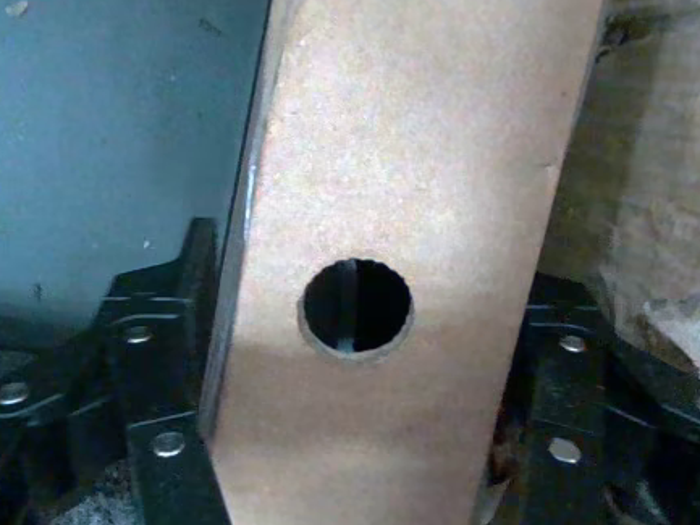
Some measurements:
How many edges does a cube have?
Twelve edges
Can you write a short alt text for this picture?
A plain brown cardboard piece with a round hole sits between two black gripper fingers.
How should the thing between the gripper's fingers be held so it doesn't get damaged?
Grip it gently by its sides, since squeezing too hard could crush the cardboard.
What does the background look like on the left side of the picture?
It is a plain, dull blue-grey surface with a few small specks and marks.
Camera distance of the cardboard box at (422,159)? Report lengths in m. Round it.
About 0.11 meters from the camera.
